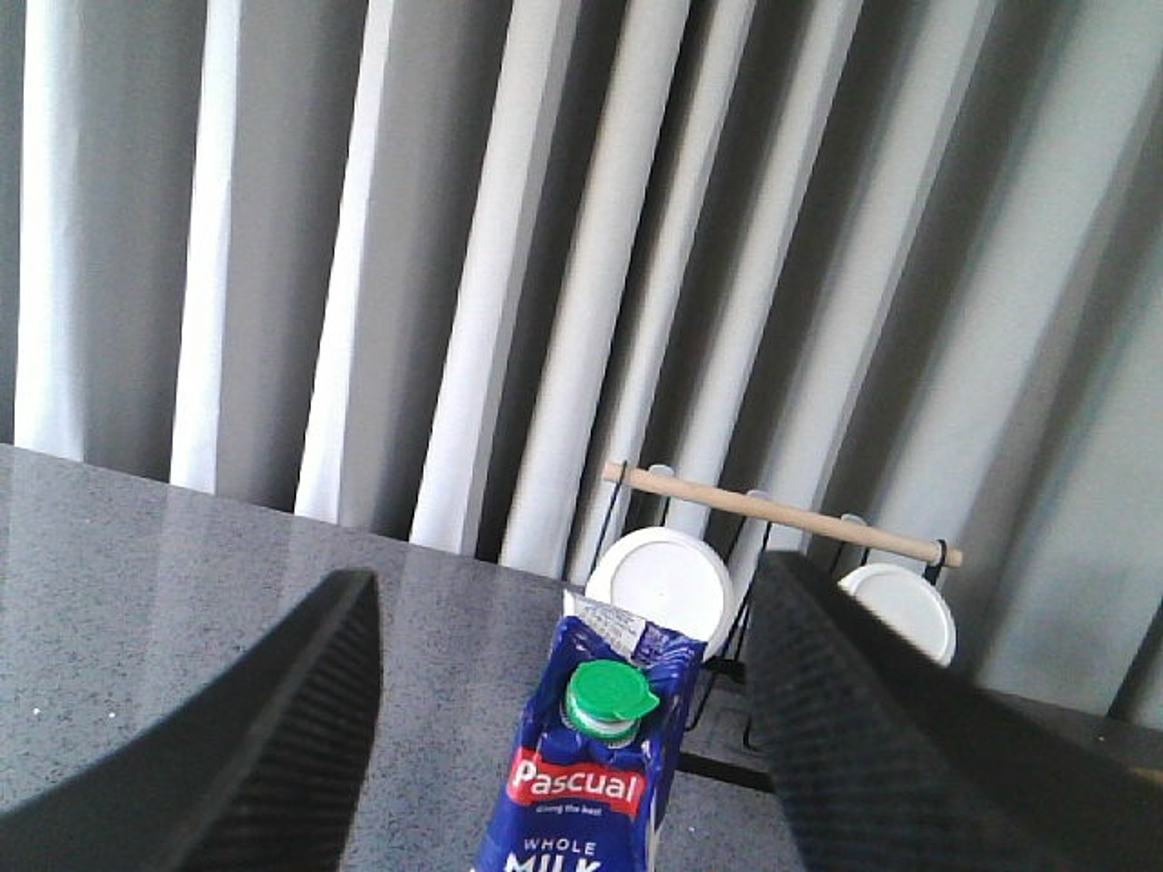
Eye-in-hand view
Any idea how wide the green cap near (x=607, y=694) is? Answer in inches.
That'd be about 1.3 in.
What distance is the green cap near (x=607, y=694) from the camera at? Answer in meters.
Somewhere near 0.343 m.
